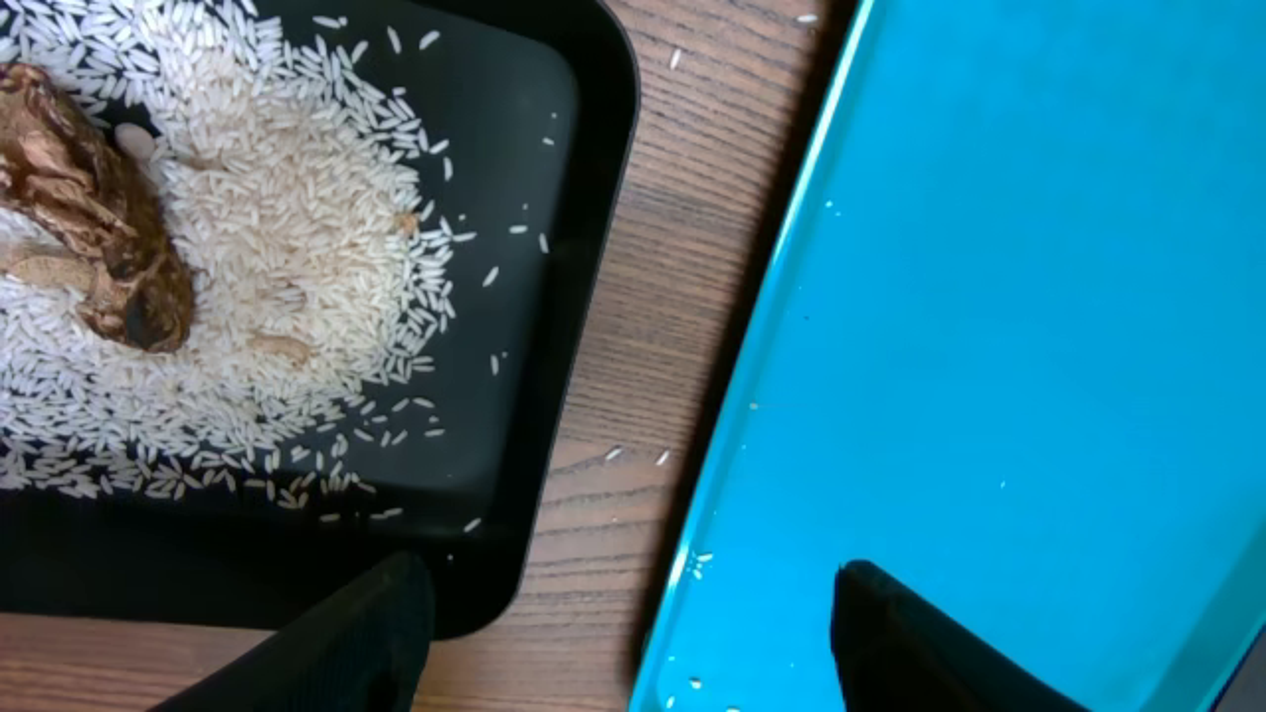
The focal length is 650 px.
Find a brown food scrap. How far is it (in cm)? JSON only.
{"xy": [99, 226], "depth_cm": 15.4}
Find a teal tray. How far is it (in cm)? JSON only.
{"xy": [992, 356], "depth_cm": 24.2}
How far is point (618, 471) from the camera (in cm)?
23.4
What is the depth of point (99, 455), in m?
0.195
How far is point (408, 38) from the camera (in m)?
0.172
